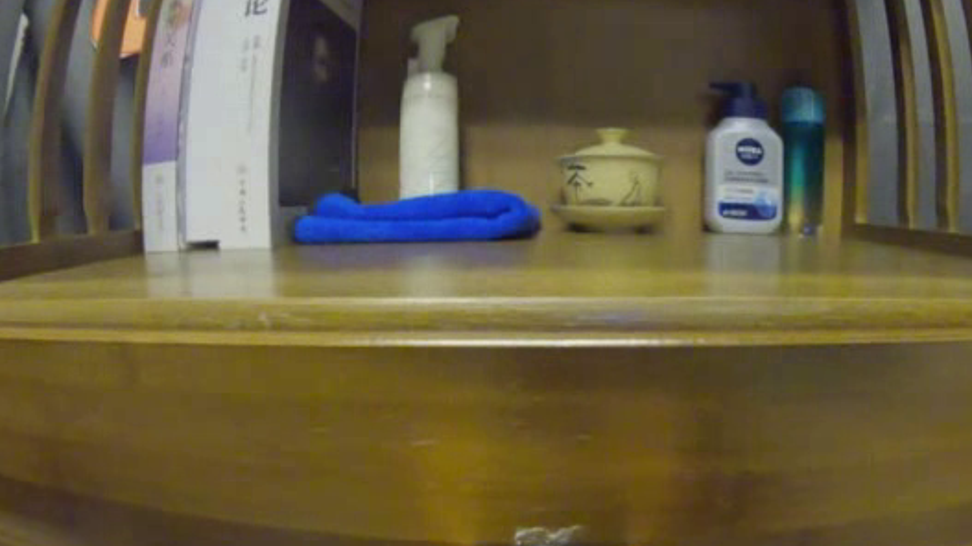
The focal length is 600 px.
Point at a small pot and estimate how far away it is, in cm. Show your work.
Position in the image: (607, 174)
Edges: (559, 165), (660, 169)
Size in pixels = sqrt((660 - 559)^2 + (169 - 165)^2) = 101 px
Real size ≈ 8.2 cm
Depth = focal length * real size / size in pixels = 600 * 8.2 / 101 = 48.7 cm
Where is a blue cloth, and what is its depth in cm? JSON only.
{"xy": [467, 214], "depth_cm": 38.6}
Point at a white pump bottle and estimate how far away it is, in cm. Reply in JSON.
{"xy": [426, 100], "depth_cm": 44.9}
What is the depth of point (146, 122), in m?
0.32
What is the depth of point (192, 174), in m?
0.34
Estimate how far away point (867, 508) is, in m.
0.14
